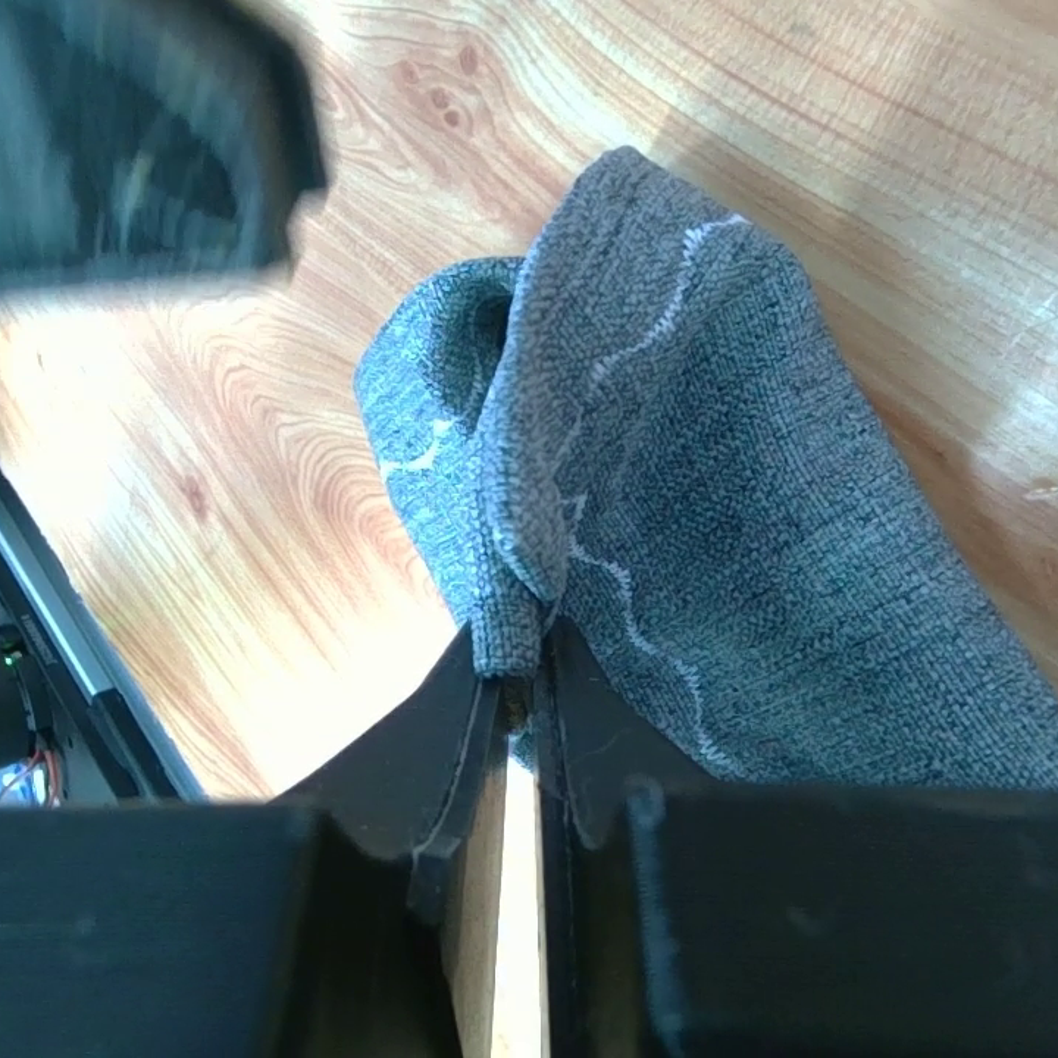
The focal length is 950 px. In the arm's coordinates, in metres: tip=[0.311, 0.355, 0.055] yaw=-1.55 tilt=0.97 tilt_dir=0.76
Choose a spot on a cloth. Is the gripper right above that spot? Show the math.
Cloth: pixel (651, 487)
Going straight down, the gripper lands at: (664, 582)
Gap right in the picture ≈ 0.013 m
Gap up in the picture ≈ 0.024 m
Picture right, in the arm's axes = (cos(yaw), sin(yaw)) = (cos(-1.55), sin(-1.55)) = (0.021, -1.000)
Picture up, in the arm's axes = (-sin(yaw), cos(yaw)) = (1.000, 0.021)
Move = gap right · picture right + gap up · picture up = 0.013 · (0.021, -1.000) + 0.024 · (1.000, 0.021) = (0.024, -0.012) m
Target = tip + move = (0.311, 0.355) + (0.024, -0.012) = (0.335, 0.343) m
Distance to move = √(0.024² + (-0.012)²) = 0.027 m
Lined up (within 0.02 m)? 0.027 ≥ 0.02, so no
